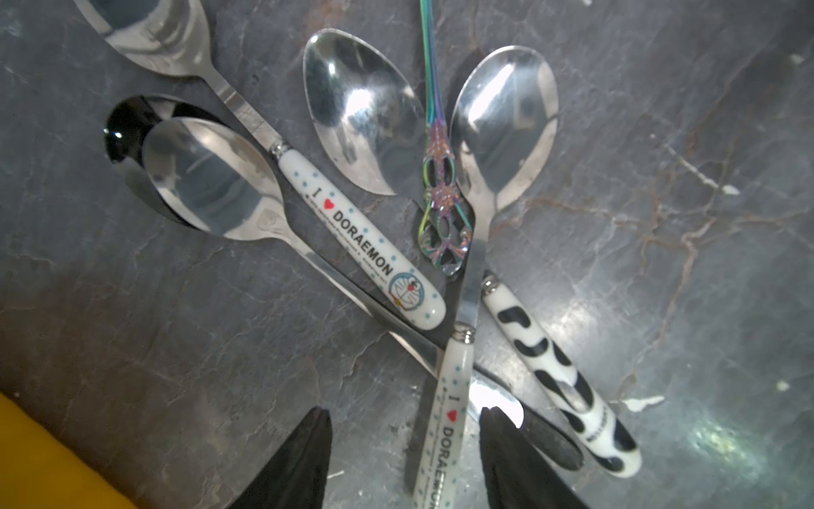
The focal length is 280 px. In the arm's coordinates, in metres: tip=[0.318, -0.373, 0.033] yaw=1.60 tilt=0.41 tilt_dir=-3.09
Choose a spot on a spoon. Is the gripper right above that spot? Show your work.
Spoon: pixel (445, 423)
Where the gripper would land: (405, 381)
Error right in the picture ≈ 0.015 m
Error up in the picture ≈ -0.008 m
Picture right, in the arm's axes = (cos(yaw), sin(yaw)) = (cos(1.60), sin(1.60)) = (-0.029, 1.000)
Picture up, in the arm's axes = (-sin(yaw), cos(yaw)) = (-1.000, -0.029)
Move = error right * picture right + error up * picture up = 0.015 * (-0.029, 1.000) + (-0.008) * (-1.000, -0.029) = (0.008, 0.015) m
New position = tip + move = (0.318, -0.373) + (0.008, 0.015) = (0.326, -0.358) m
Distance to move = sqrt(0.008^2 + 0.015^2) = 0.017 m
Lined up (within 0.02 m)? 0.017 < 0.02, so yes
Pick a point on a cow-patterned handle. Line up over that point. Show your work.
Cow-patterned handle: pixel (559, 378)
Where the gripper would land: (405, 381)
Error right in the picture ≈ 0.057 m
Error up in the picture ≈ 0.007 m
Picture right, in the arm's axes = (cos(yaw), sin(yaw)) = (cos(1.60), sin(1.60)) = (-0.029, 1.000)
Picture up, in the arm's axes = (-sin(yaw), cos(yaw)) = (-1.000, -0.029)
Move = error right * picture right + error up * picture up = 0.057 * (-0.029, 1.000) + 0.007 * (-1.000, -0.029) = (-0.009, 0.057) m
New position = tip + move = (0.318, -0.373) + (-0.009, 0.057) = (0.309, -0.316) m
Distance to move = sqrt((-0.009)^2 + 0.057^2) = 0.058 m
Lined up before the move (within 0.02 m)? 0.058 >= 0.02, so no
